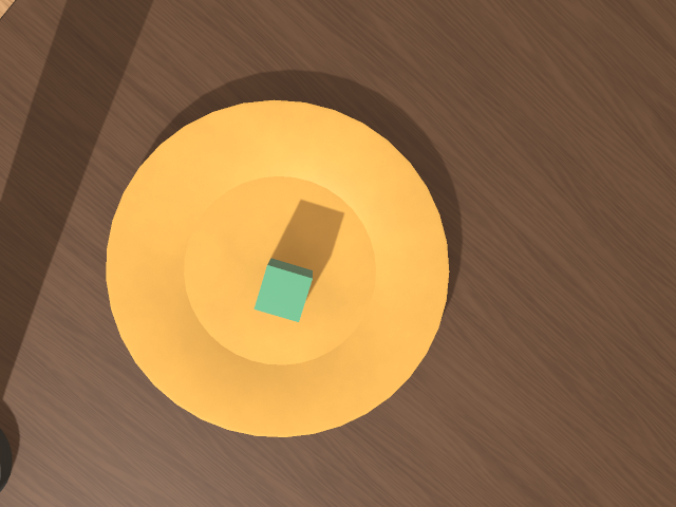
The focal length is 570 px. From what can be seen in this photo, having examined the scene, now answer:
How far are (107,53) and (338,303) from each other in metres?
0.255

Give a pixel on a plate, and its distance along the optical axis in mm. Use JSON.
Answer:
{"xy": [293, 213], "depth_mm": 439}

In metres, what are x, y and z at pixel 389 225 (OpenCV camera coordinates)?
(0.039, -0.021, 0.437)

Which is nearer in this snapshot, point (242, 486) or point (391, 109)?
point (391, 109)

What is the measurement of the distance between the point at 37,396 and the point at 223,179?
0.757 ft

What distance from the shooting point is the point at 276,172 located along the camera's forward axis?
1.420ft

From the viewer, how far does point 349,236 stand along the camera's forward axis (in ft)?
1.453

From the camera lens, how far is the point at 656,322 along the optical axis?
1.531 feet

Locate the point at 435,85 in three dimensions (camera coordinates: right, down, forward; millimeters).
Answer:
(74, -128, 433)

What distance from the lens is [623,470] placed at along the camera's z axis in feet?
1.589

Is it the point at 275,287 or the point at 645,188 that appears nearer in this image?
the point at 275,287

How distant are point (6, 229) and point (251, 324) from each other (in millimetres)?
200

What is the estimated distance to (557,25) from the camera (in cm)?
43.1

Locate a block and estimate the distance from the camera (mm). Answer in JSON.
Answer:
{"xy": [284, 289], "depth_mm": 412}

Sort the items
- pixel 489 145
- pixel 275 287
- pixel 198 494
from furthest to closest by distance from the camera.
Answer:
1. pixel 198 494
2. pixel 489 145
3. pixel 275 287

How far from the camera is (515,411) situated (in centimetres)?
47.3

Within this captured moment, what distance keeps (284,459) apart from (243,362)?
0.091 metres

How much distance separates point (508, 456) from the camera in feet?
1.569

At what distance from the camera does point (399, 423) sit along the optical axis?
47.0 cm
